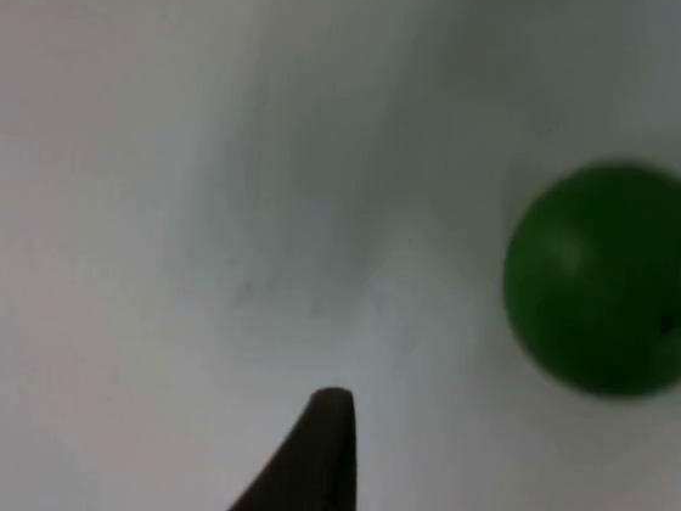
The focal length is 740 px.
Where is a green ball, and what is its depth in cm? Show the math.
Location: (623, 278)
Endpoints: (620, 162), (620, 396)
Apparent size = 396 - 162 = 234 px
Real size: about 4.5 cm
Distance from the camera = focal length * real size / apparent size = 740 * 4.5 / 234 = 14.2 cm
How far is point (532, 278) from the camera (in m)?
0.140
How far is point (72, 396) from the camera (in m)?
0.162
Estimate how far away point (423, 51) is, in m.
0.158
